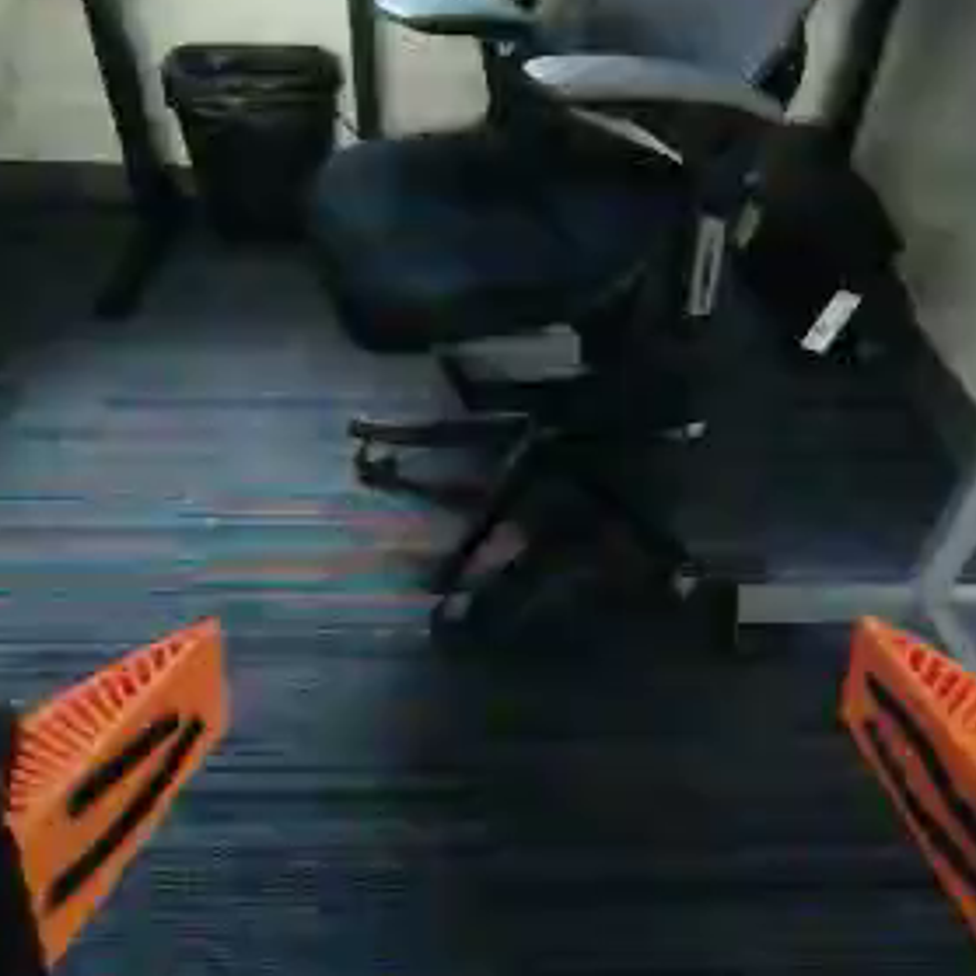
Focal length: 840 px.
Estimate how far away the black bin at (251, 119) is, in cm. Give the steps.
Real size ≈ 43.5 cm
Opposite edges: (251, 43), (251, 239)
Apparent size = 239 - 43 = 196 px
Distance from the camera = focal length × real size / apparent size = 840 × 43.5 / 196 = 186.4 cm
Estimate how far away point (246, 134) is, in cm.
185.8
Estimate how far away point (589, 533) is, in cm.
137.0
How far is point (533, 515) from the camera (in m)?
1.395
